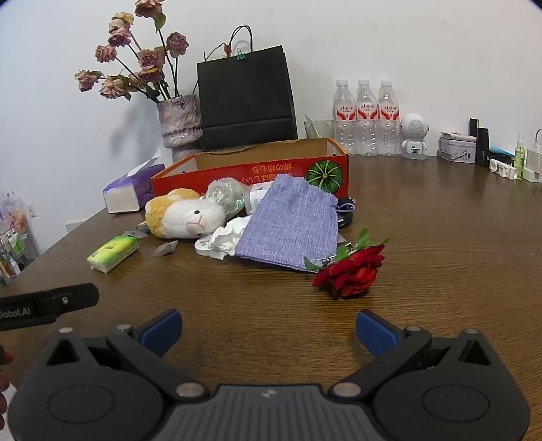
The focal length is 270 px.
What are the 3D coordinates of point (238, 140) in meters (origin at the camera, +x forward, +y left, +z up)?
(0.707, 0.087, 0.220)

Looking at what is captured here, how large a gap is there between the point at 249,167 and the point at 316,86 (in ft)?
1.543

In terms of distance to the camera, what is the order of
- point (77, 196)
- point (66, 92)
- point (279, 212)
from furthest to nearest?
point (77, 196) → point (66, 92) → point (279, 212)

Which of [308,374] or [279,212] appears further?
[279,212]

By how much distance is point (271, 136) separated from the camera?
684 millimetres

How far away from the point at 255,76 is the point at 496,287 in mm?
680

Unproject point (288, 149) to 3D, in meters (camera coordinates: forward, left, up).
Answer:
(0.603, -0.041, 0.164)

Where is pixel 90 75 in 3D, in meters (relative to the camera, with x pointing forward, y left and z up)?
(0.586, 0.541, 0.460)

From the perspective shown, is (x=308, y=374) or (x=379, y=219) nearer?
(x=308, y=374)

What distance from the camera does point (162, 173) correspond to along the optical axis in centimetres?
47.0

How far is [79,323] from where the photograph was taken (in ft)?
0.691

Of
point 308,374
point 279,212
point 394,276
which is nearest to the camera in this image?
point 308,374

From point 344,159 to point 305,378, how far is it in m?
0.320

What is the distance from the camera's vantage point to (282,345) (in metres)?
0.174

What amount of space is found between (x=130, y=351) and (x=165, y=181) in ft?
1.298

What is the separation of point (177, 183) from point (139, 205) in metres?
0.149

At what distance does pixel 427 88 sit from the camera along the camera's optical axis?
630 millimetres

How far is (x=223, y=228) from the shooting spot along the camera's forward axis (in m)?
0.285

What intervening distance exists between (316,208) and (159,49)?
61.2 centimetres

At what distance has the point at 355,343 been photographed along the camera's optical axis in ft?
0.543

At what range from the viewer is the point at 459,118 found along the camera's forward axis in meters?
0.637

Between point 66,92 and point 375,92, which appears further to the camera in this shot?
point 66,92

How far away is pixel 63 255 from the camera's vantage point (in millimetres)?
377
